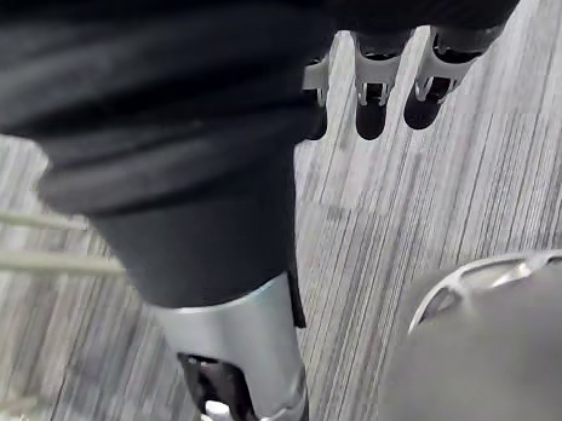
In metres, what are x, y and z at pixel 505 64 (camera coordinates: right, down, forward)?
(0.328, -0.213, 0.517)

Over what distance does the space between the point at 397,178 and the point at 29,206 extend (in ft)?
2.998

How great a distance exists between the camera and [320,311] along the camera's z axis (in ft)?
1.804

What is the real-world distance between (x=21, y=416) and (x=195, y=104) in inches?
39.49

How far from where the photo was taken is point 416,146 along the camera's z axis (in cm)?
54.5

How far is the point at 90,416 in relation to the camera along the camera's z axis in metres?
0.706

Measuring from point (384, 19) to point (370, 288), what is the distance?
486 mm

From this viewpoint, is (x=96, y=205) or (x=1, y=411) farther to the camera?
(x=1, y=411)

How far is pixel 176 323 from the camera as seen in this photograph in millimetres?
63

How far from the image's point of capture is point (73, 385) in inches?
29.38

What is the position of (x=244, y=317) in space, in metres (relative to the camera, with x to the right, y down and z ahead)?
(-0.006, 0.018, 0.062)

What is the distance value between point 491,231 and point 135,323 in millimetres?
634

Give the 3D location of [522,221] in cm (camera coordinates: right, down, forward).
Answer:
(31.4, 1.5, 45.1)

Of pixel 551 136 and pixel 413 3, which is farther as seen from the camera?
pixel 551 136

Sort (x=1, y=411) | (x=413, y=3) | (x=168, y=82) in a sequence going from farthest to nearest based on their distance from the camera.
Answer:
(x=1, y=411) > (x=413, y=3) > (x=168, y=82)

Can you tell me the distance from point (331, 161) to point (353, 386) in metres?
0.349

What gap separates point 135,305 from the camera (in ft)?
2.361

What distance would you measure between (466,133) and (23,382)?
3.279 ft

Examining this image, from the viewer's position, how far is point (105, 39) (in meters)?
0.043

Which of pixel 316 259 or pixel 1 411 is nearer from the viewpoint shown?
pixel 316 259

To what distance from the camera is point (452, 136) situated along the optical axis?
1.720 feet

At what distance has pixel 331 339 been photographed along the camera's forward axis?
532 mm

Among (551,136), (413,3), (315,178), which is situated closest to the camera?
(413,3)
